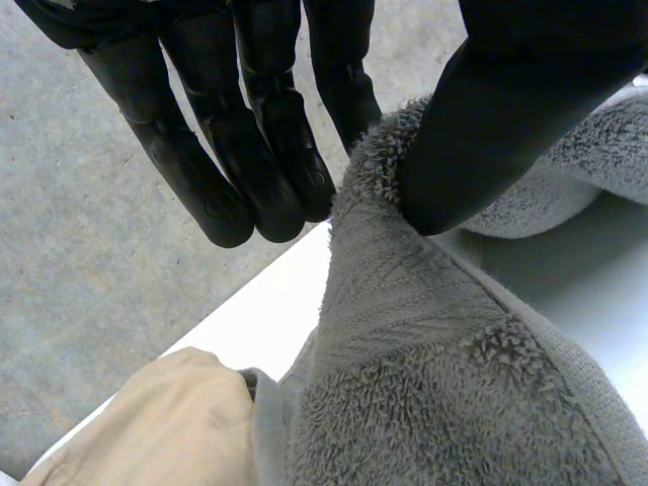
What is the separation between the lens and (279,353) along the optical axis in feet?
1.61

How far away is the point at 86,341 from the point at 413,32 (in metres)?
0.76

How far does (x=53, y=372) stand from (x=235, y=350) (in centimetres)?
26.9

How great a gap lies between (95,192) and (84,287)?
134 millimetres

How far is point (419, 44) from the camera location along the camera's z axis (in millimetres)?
751

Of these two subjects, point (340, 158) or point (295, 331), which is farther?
point (340, 158)

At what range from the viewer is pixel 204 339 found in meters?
0.59

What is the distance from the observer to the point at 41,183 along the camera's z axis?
513 millimetres

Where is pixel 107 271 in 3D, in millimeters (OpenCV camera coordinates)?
(-312, 37, 568)

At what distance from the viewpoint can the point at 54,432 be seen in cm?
57.5

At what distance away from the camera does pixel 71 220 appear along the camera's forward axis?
0.54m

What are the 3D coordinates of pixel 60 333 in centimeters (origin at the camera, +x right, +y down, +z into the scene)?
(-37.3, 12.3, 55.5)

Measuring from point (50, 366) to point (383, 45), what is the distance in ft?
2.45

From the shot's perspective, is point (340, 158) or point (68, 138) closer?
point (68, 138)

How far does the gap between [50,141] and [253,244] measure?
312 millimetres

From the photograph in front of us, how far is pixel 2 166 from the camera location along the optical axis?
493 mm

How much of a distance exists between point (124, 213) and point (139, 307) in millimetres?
143

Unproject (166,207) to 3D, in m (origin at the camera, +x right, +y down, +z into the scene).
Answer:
(-0.236, -0.059, 0.590)

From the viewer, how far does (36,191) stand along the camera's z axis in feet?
1.68

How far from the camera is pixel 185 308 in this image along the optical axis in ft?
2.06
